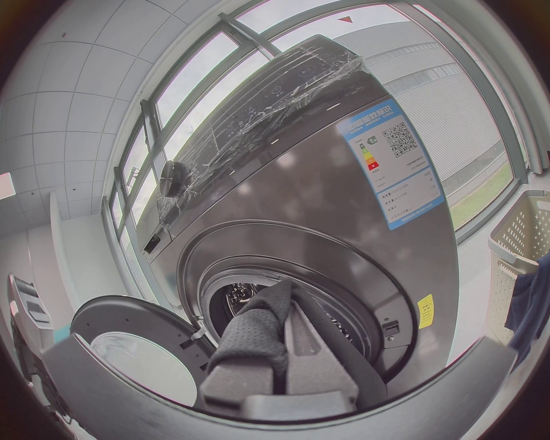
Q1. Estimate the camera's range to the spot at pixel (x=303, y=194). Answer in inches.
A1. It's about 6 in away.

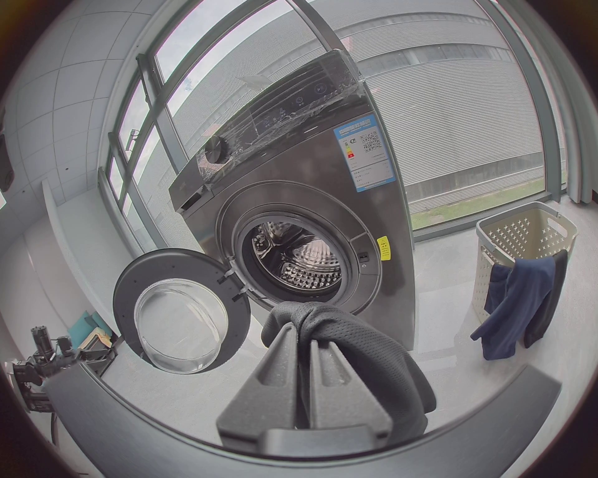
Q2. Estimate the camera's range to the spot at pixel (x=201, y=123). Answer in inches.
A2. It's about 42 in away.

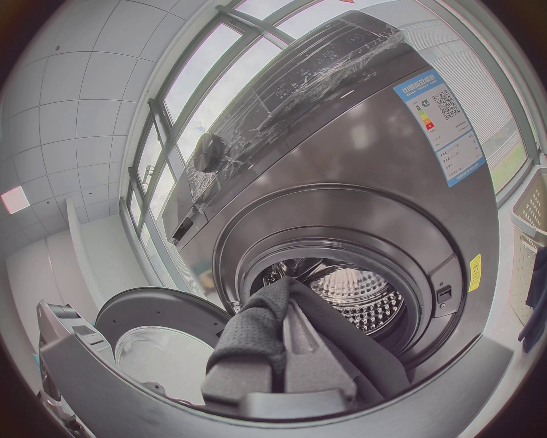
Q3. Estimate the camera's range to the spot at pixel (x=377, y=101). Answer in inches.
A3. It's about 4 in away.

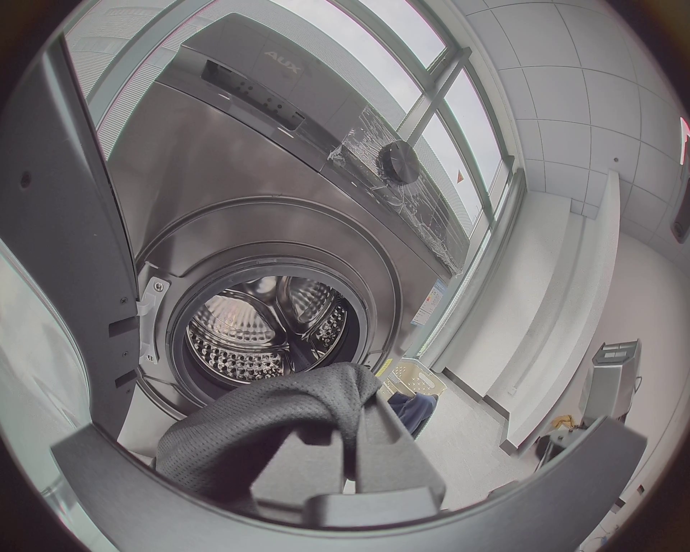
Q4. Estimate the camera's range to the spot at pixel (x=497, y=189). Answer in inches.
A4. It's about 69 in away.

